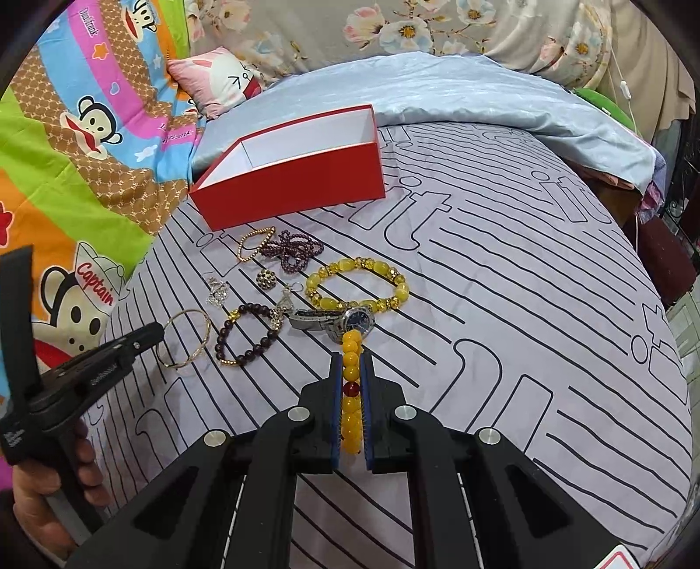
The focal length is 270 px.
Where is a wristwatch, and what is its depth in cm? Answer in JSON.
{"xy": [336, 323], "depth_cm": 18.3}
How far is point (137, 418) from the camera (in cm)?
17.8
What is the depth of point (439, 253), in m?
0.221
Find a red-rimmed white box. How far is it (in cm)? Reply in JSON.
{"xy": [317, 160], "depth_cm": 24.3}
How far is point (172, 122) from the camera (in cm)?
58.2
